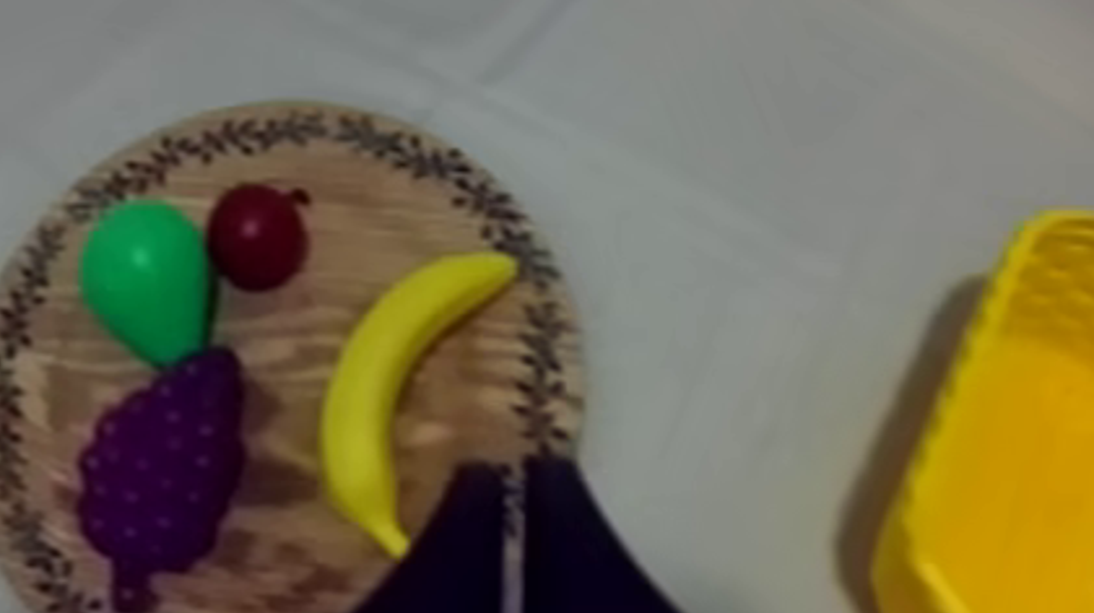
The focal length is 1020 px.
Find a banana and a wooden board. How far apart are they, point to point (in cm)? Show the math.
Banana: at (383, 396), depth ≈ 42.9 cm
Wooden board: at (279, 528), depth ≈ 43.1 cm
Offset across the image ≈ 7.8 cm
Depth offset = 43.1 - 42.9 = 0.2 cm
Total distance = sqrt(offset across the image^2 + depth offset^2) = sqrt(7.8^2 + 0.2^2) = 7.8 cm
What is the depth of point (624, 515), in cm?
44.6
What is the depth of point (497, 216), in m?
0.496
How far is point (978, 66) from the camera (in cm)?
57.8
